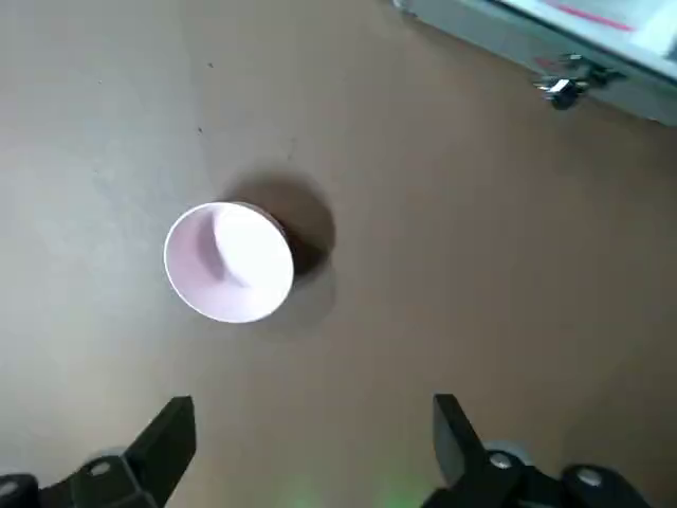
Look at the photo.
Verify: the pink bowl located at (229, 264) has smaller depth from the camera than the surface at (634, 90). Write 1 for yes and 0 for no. 0
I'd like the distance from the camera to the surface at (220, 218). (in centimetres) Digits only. 40.4
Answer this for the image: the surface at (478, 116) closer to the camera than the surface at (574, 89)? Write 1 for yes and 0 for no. 0
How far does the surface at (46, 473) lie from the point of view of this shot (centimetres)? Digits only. 57.0
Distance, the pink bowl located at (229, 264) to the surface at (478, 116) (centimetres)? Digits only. 27.6
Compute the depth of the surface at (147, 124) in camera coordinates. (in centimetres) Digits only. 37.2
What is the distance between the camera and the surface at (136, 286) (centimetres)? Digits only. 44.2
